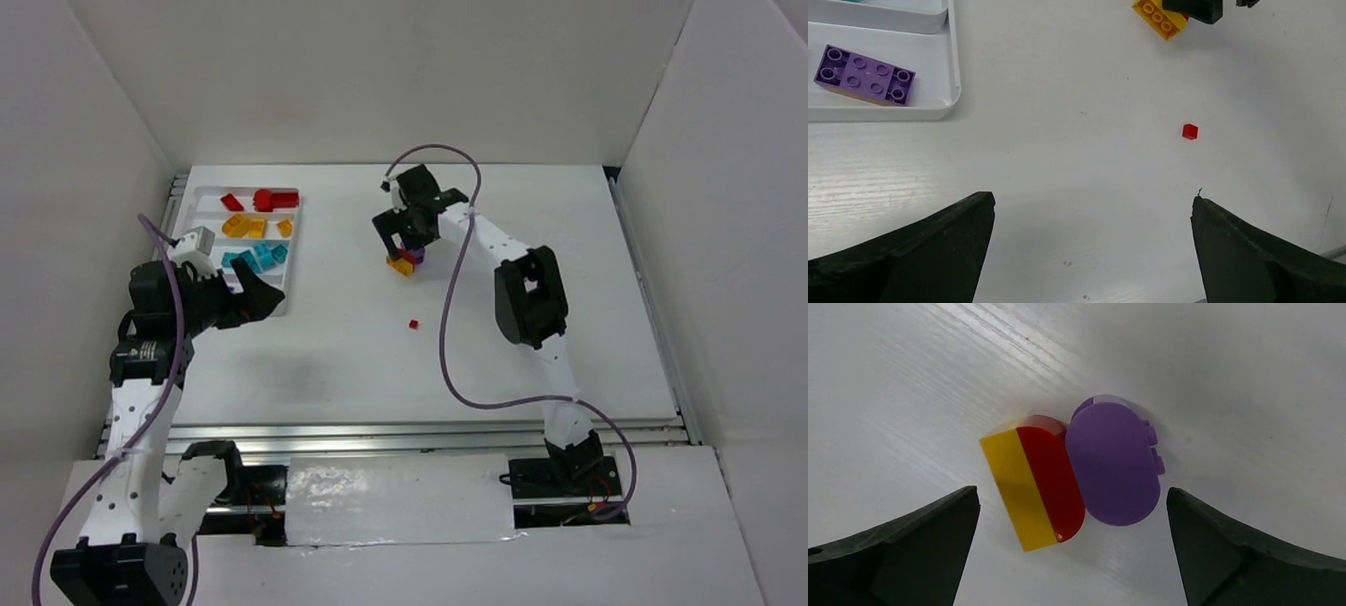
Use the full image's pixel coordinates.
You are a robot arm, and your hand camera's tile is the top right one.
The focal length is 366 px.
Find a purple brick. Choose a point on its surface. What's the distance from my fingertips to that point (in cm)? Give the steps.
Where the fingertips would meet: pixel (1090, 203), depth ≈ 14.9 cm
Purple brick: pixel (863, 76), depth ≈ 28.6 cm
Forward = object depth - fingertip depth = 28.6 - 14.9 = 13.7 cm
Right of the fingertips ≈ -18.5 cm
Down from the fingertips ≈ -8.5 cm
Straight-line distance = √(forward² + right² + down²) = √(13.7² + (-18.5)² + (-8.5)²) = 24.5 cm
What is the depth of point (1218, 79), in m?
0.513
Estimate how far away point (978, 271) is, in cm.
13.5
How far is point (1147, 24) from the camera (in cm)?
46.2
